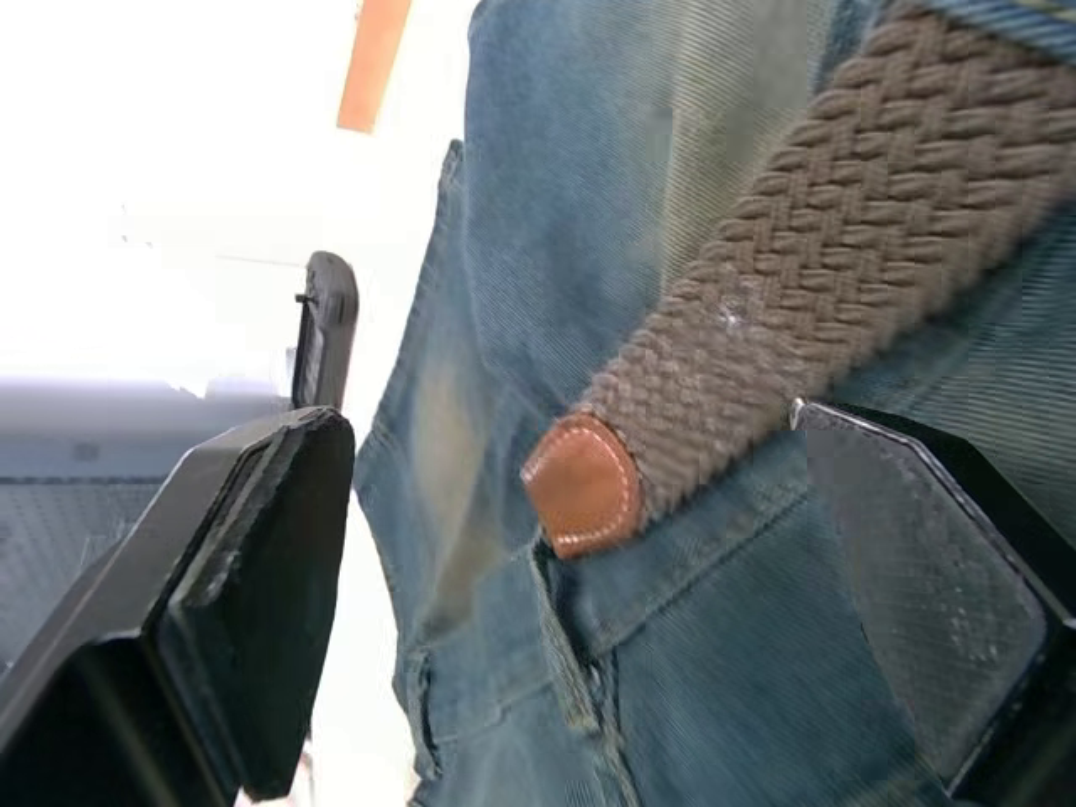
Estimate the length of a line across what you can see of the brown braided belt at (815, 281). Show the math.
Actual span ≈ 12.6 cm
Edge pixels: (565, 555), (1028, 51)
Span in the image = sqrt((1028 - 565)^2 + (555 - 51)^2) = 684 px
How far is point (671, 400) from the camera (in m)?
0.131
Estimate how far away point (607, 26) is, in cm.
17.1
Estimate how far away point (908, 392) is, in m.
0.101
